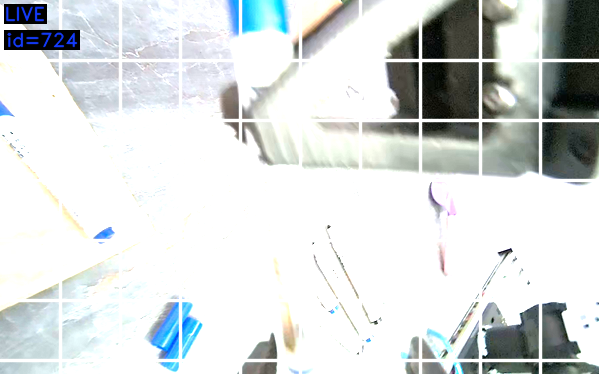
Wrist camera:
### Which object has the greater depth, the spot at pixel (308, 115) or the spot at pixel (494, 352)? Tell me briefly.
The spot at pixel (494, 352) lies farther out.

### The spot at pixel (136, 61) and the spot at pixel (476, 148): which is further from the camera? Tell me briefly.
The spot at pixel (136, 61), I'd say.

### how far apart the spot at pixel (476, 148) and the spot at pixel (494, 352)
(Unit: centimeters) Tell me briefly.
They're about 47.6 cm apart.

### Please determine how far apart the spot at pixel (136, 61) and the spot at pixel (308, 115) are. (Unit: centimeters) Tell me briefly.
About 32.4 cm.

